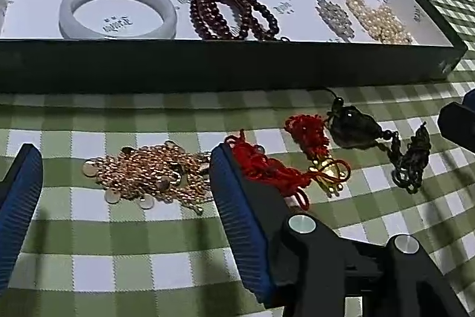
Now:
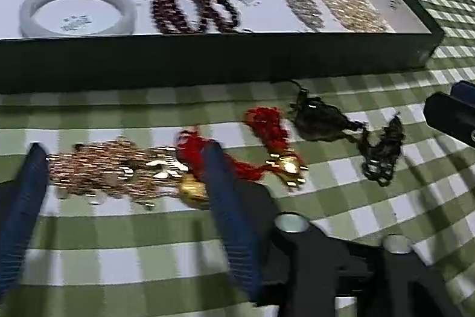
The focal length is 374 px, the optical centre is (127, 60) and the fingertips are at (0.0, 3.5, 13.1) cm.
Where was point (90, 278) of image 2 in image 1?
[141, 283]
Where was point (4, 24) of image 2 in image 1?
[42, 22]
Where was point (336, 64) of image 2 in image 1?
[365, 74]
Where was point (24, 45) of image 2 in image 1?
[69, 45]
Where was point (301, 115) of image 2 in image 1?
[338, 122]
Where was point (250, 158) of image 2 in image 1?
[294, 164]
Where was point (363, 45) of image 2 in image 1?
[389, 56]
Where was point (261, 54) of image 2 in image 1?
[297, 62]
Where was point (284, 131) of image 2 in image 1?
[325, 138]
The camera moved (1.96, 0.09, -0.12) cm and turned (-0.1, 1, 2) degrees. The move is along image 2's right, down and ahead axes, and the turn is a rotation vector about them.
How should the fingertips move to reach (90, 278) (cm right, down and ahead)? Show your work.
Match in image 1: (141, 283)
Lens distortion: too large to triangulate
Depth by eye ≈ 11.9 cm
Right of the camera ≈ -1.4 cm
Down from the camera ≈ 7.9 cm
From the fingertips = (right, down, depth) - fingertips = (-1.4, 7.9, 11.9) - (0.0, 3.5, 13.1) = (-1.4, 4.4, -1.2) cm
Would closing now pinch that exact spot? no
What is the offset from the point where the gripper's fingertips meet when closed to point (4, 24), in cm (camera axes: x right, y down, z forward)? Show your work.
Match in image 1: (42, 22)
Lens distortion: too large to triangulate
Depth by eye ≈ 21.6 cm
Right of the camera ≈ -7.4 cm
Down from the camera ≈ -2.2 cm
From the fingertips = (right, down, depth) - fingertips = (-7.4, -2.2, 21.6) - (0.0, 3.5, 13.1) = (-7.4, -5.7, 8.5) cm
Would closing now pinch that exact spot? no
